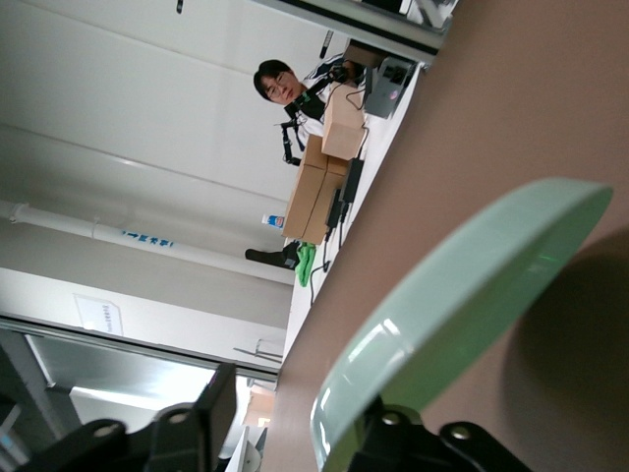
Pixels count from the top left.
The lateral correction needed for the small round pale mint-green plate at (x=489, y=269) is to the right.
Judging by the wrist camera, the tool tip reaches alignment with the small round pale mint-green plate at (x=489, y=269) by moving up.
